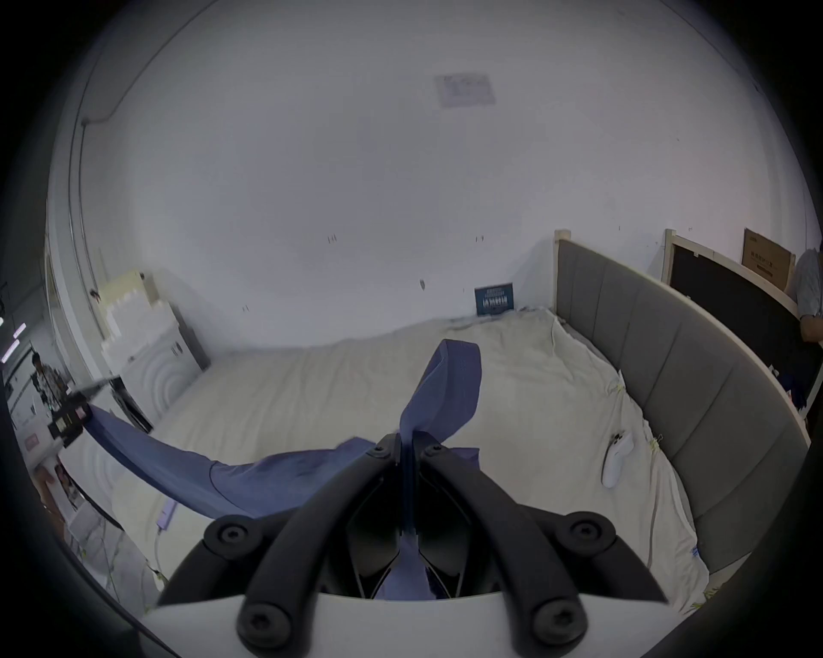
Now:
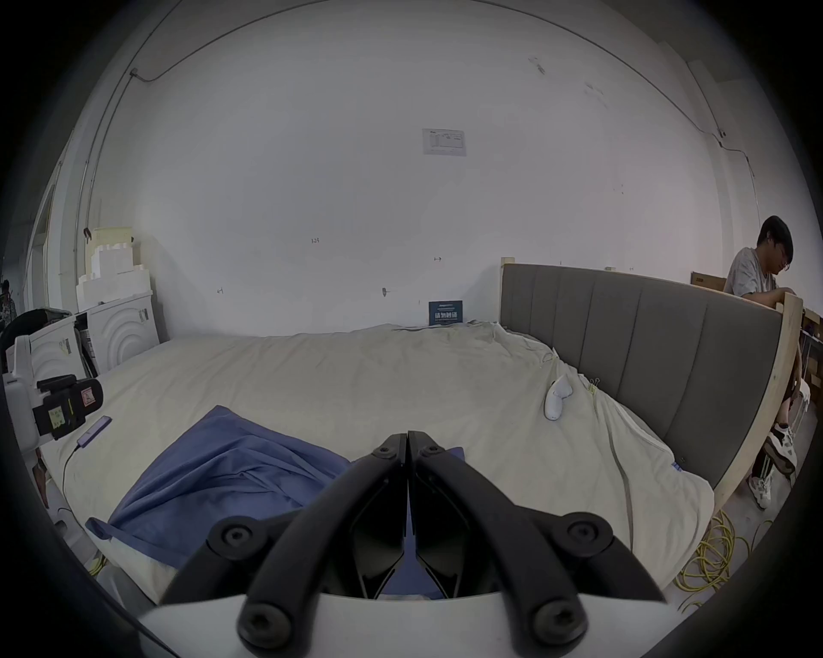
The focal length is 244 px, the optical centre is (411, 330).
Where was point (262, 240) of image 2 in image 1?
[275, 251]
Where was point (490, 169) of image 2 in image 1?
[528, 119]
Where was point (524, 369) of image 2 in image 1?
[588, 407]
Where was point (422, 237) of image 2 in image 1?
[457, 216]
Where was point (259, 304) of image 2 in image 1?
[291, 316]
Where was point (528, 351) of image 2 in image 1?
[592, 372]
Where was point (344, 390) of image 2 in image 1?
hidden
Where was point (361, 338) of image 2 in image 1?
[405, 347]
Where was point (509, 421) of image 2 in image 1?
[564, 493]
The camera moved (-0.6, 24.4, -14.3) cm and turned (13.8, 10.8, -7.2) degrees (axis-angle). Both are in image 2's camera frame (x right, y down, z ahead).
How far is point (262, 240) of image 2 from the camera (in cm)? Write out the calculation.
Match in image 1: (275, 251)
Lens distortion: too large to triangulate
Depth by eye ≈ 108.0 cm
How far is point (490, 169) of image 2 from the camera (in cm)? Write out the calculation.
Match in image 1: (528, 119)
Lens distortion: too large to triangulate
Depth by eye ≈ 105.6 cm
